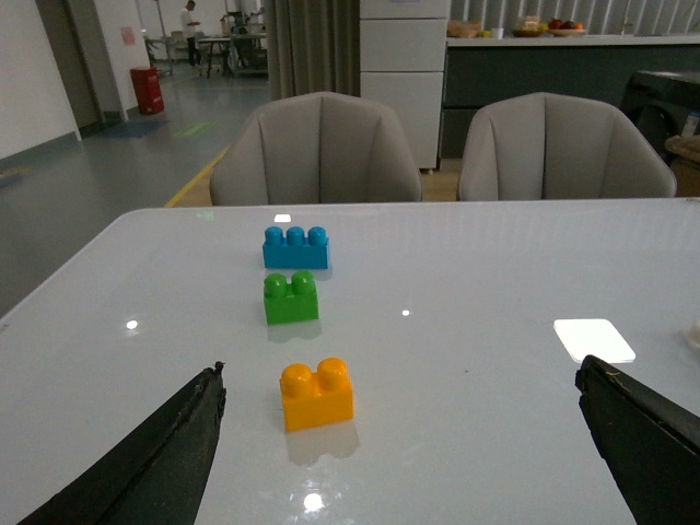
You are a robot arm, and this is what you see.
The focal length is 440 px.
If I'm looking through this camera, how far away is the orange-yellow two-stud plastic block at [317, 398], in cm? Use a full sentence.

The distance between the lens and the orange-yellow two-stud plastic block at [317, 398] is 38.3 centimetres.

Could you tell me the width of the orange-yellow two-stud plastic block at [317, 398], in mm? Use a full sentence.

The real-world width of the orange-yellow two-stud plastic block at [317, 398] is close to 61 millimetres.

